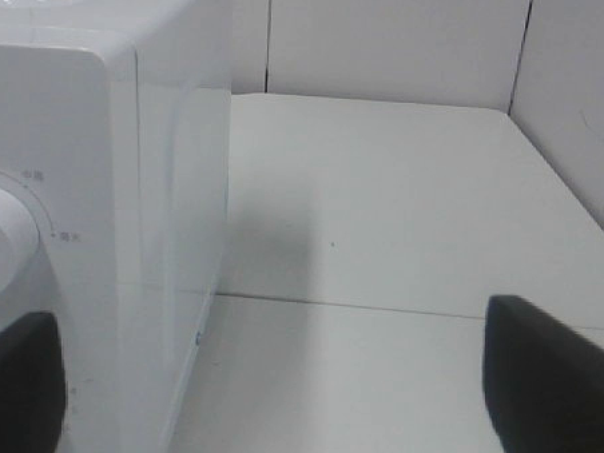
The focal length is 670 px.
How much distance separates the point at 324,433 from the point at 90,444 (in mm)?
175

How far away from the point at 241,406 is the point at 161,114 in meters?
0.220

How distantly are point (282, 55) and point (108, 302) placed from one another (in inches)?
27.76

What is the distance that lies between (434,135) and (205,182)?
56.2 cm

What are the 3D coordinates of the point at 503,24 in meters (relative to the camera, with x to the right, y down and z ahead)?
(0.263, -0.265, 0.879)

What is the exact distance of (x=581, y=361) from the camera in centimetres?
9.8

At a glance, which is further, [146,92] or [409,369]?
[409,369]

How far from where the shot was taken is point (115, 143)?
0.225m

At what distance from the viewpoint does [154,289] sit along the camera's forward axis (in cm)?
31.2

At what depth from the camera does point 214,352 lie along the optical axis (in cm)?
47.5

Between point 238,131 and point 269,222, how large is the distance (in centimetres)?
26.3

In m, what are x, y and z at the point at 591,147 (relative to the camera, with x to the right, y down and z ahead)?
(0.291, -0.081, 0.693)

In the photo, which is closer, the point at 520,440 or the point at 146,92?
the point at 520,440

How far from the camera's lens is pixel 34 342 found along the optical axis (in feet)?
0.339

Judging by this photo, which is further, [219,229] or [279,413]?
[219,229]

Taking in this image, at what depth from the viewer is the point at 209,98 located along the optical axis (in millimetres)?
397

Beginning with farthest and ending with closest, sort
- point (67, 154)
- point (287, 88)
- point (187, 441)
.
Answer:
point (287, 88), point (187, 441), point (67, 154)

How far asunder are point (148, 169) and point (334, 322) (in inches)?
10.97

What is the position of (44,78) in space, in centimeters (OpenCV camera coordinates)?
(-8.4, -4.8, 21.2)

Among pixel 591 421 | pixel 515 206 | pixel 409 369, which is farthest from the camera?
pixel 515 206

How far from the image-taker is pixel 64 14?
257 millimetres

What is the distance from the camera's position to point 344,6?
2.853 feet

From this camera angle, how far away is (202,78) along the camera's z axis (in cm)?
37.0
